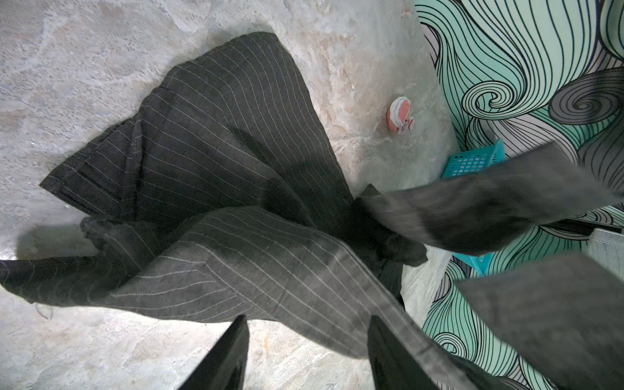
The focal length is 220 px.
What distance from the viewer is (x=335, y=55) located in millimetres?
316

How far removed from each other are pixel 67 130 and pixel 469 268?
1.036 m

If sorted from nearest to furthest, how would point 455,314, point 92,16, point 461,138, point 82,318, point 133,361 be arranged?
point 92,16
point 82,318
point 133,361
point 461,138
point 455,314

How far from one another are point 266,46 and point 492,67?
484 millimetres

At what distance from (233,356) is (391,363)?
5.2cm

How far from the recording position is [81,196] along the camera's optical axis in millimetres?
178

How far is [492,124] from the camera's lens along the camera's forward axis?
56.1cm

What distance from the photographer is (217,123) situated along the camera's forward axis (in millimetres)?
223

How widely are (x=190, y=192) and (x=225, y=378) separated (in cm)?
18.9

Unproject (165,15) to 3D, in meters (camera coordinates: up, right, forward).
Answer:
(0.155, -0.128, 0.197)

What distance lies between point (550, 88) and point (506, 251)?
53.5cm

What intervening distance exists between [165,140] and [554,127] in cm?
75.0

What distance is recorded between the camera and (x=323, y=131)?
324 millimetres

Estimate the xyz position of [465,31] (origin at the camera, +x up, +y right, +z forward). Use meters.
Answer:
(0.302, 0.304, 0.419)

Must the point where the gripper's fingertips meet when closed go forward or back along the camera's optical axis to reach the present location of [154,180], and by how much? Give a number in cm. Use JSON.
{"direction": "forward", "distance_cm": 11.1}

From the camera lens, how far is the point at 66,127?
173 millimetres

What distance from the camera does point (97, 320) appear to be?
0.680ft

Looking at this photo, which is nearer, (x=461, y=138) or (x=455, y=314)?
(x=461, y=138)

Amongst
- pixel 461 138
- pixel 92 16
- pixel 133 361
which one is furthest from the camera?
pixel 461 138

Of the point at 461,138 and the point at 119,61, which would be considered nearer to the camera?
the point at 119,61

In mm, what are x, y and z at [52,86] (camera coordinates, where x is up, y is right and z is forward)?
(80, -193, 166)

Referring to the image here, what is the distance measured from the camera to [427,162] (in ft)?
1.787

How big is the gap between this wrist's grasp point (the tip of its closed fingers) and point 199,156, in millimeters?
189

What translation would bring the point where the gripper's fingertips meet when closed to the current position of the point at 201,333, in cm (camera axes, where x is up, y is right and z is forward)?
(-10.4, -13.2, 17.8)

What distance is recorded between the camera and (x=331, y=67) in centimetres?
31.6

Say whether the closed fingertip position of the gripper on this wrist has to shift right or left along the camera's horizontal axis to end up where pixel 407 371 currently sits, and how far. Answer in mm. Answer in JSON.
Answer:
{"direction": "right", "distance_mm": 30}

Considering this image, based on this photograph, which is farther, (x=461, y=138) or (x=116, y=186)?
(x=461, y=138)
